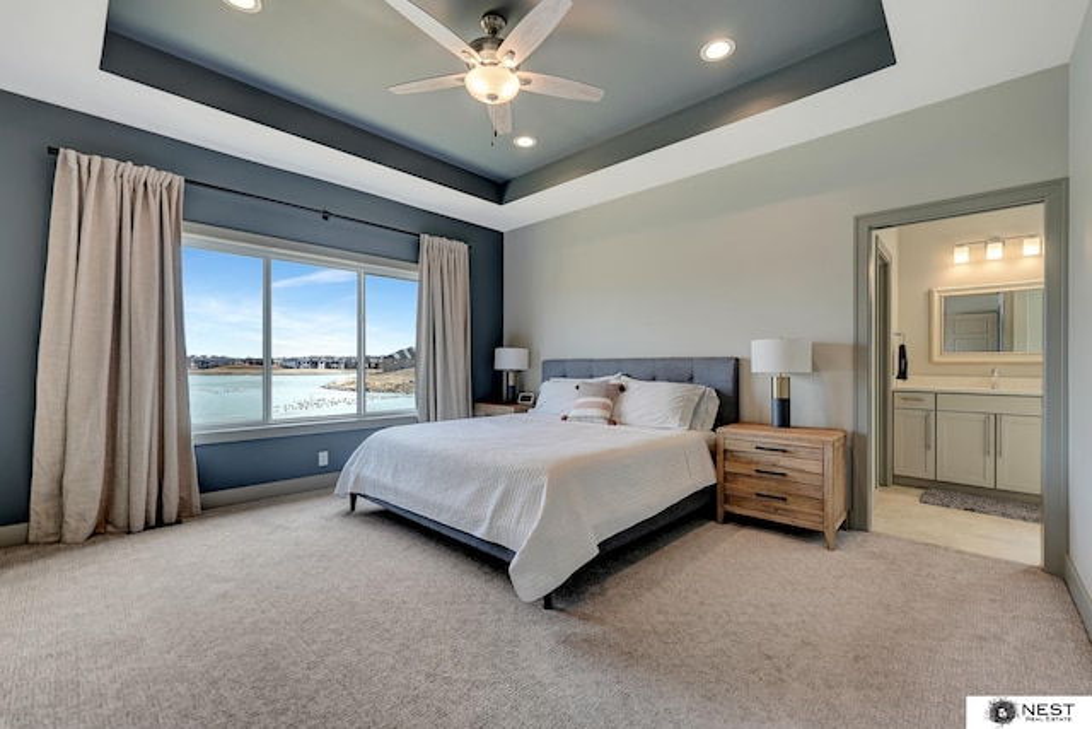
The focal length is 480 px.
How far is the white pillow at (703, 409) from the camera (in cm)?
368.5
